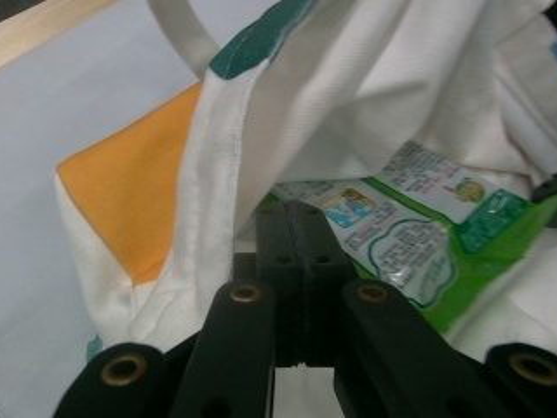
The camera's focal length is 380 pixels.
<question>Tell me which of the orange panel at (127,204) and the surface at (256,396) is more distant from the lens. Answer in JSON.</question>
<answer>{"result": "orange panel at (127,204)"}</answer>
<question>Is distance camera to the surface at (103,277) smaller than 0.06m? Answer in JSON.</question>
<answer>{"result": false}</answer>
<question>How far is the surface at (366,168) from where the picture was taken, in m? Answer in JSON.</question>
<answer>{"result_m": 0.20}</answer>
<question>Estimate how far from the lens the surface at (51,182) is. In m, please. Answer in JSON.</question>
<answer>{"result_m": 0.22}</answer>
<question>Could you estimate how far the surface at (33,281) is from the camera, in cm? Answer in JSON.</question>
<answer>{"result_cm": 19}</answer>
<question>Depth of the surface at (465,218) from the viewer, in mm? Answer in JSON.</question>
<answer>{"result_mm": 195}</answer>
